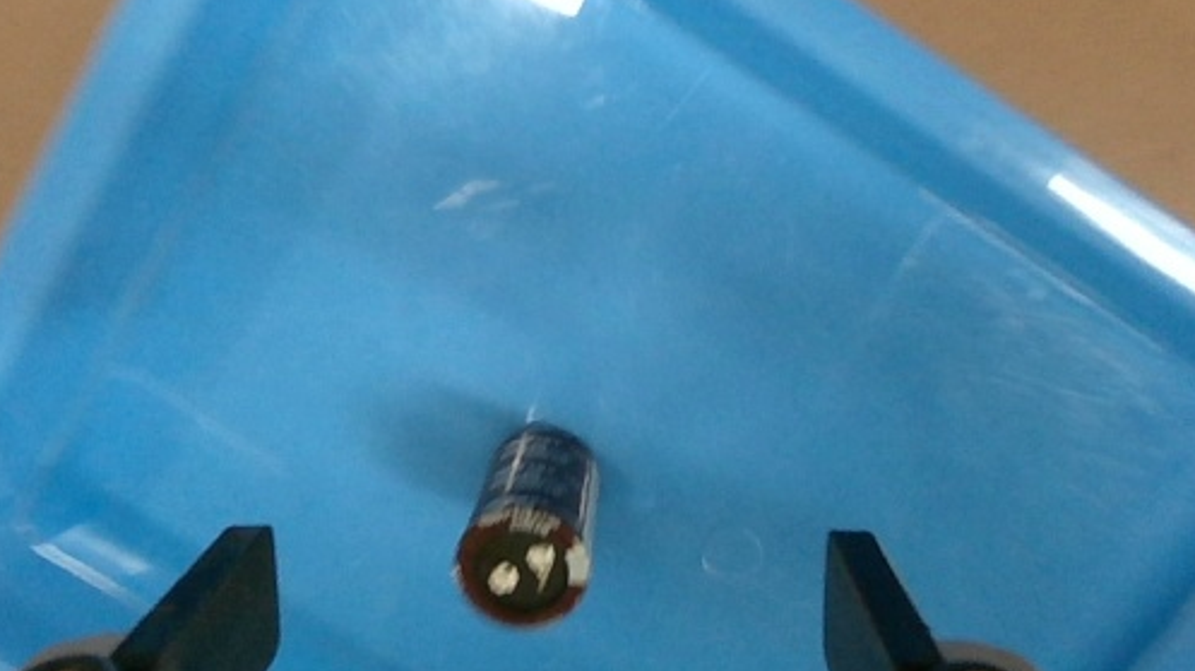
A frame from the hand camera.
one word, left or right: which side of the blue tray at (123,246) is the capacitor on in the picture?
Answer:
right
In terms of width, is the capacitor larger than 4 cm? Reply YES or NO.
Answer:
NO
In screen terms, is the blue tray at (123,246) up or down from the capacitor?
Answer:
up
